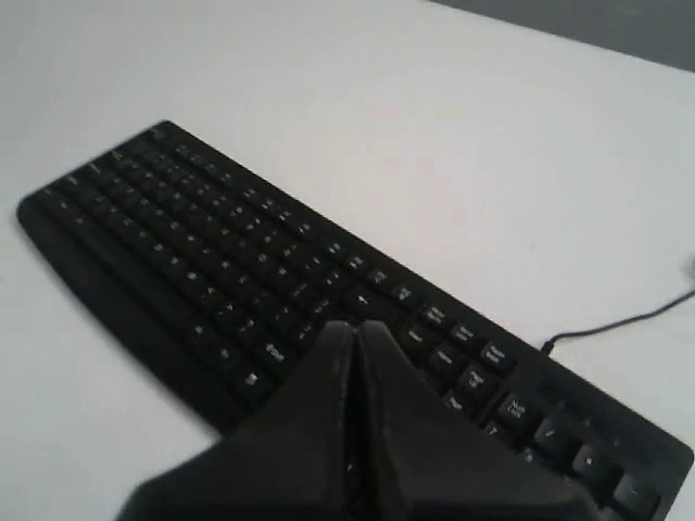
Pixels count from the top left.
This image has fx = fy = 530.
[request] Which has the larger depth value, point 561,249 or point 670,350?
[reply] point 561,249
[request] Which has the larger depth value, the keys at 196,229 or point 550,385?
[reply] the keys at 196,229
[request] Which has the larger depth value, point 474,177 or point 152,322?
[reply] point 474,177
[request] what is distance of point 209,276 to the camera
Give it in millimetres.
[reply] ~335 mm
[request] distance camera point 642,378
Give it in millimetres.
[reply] ~292 mm
